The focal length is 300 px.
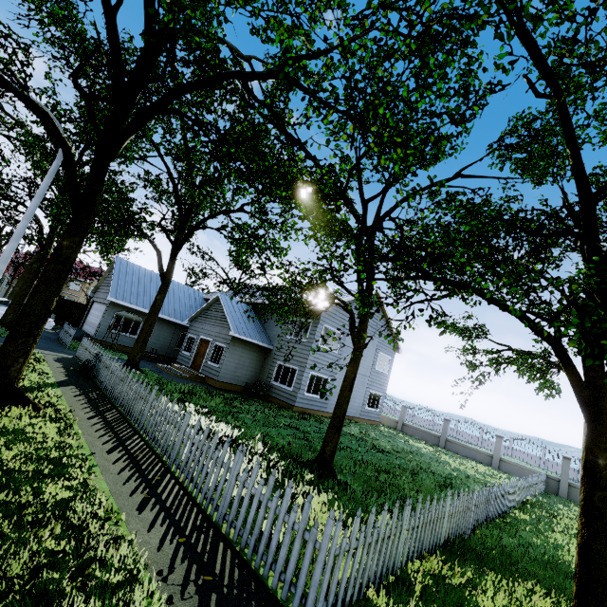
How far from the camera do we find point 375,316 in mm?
22734

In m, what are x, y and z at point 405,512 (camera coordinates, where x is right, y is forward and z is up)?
(1.63, 4.86, -3.35)

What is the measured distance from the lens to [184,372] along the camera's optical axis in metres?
19.0

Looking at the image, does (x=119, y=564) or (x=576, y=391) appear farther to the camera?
(x=576, y=391)

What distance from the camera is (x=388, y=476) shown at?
970 centimetres

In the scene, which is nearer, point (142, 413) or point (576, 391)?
point (576, 391)

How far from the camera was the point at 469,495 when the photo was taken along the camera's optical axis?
287 inches

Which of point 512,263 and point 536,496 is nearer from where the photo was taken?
point 512,263

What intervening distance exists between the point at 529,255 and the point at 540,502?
45.4 ft

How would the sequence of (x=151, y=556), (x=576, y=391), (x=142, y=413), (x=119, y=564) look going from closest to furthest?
(x=119, y=564), (x=151, y=556), (x=576, y=391), (x=142, y=413)

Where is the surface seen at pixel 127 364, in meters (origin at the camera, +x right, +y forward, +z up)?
(-8.55, 14.74, -2.97)

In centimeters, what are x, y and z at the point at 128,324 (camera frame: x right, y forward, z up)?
(-1268, 2200, -155)

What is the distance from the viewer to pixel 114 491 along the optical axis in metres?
4.74

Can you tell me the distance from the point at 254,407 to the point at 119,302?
508 inches

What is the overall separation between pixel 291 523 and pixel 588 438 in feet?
15.4

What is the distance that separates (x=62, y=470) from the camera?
4.86 m

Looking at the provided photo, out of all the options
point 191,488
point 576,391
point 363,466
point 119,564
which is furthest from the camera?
point 363,466

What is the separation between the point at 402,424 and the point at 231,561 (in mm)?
23037

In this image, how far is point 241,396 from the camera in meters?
17.4

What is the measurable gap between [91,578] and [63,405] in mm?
6016

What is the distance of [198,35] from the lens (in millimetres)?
6066

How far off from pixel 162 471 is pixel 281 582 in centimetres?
314

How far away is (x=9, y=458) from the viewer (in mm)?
4766
